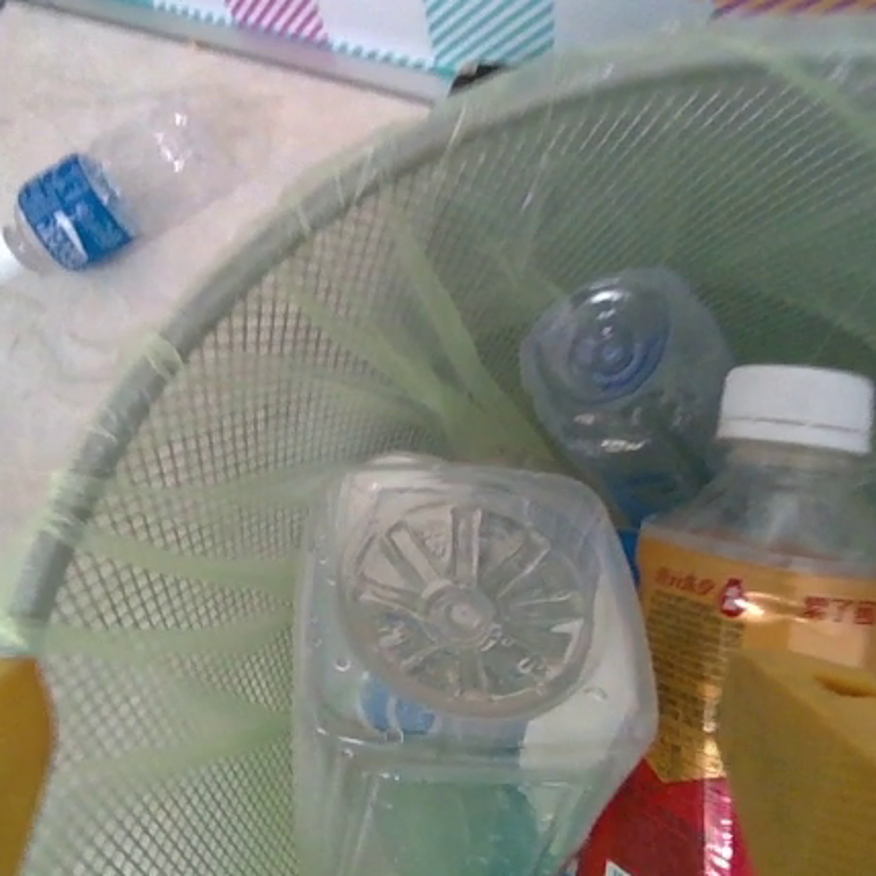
The lateral correction needed for the white cap at pixel x=784, y=404 is to the right.
Taken left-right from the claw, the bottle at pixel x=627, y=361 is located 6.0 cm right.
The gripper's remaining advance to be level with the bottle at pixel x=627, y=361 is 10.9 cm.
